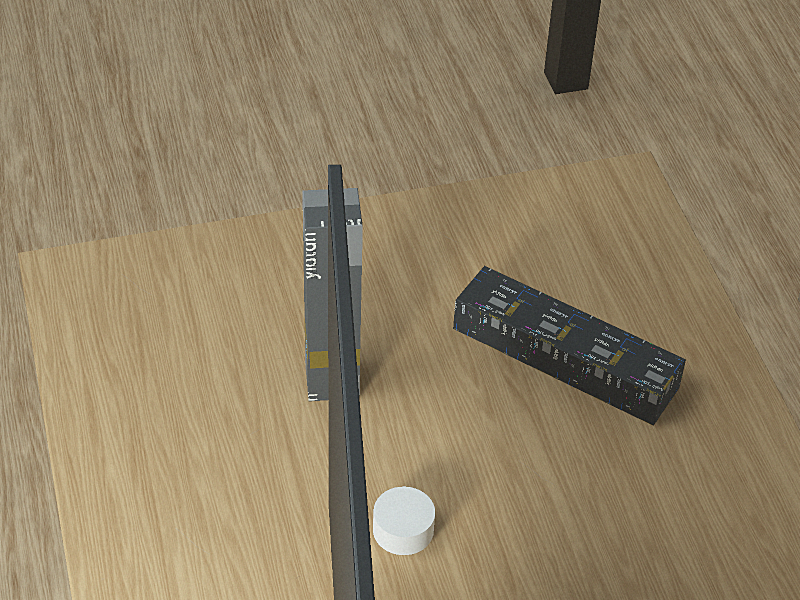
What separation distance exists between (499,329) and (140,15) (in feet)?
6.078

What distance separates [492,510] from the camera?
4.485ft

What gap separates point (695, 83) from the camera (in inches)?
120.23

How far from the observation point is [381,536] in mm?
1329

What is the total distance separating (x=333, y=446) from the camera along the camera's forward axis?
3.553 ft

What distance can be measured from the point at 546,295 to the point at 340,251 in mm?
538

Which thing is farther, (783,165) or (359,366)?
(783,165)

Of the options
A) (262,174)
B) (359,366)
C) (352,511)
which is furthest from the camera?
(262,174)

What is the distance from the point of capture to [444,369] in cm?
146.7

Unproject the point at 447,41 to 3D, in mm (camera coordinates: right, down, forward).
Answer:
(87, -474, 3114)

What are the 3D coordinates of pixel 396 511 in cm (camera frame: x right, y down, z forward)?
(-0.3, 16.6, 133.3)

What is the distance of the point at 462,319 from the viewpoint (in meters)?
1.483

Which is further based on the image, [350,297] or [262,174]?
[262,174]

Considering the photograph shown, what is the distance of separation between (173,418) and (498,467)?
274 mm

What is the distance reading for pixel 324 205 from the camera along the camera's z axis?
4.276 ft

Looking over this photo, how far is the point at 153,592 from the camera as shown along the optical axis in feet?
4.281

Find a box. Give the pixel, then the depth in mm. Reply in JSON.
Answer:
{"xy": [569, 344], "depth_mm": 1438}

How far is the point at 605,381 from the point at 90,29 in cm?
191.8
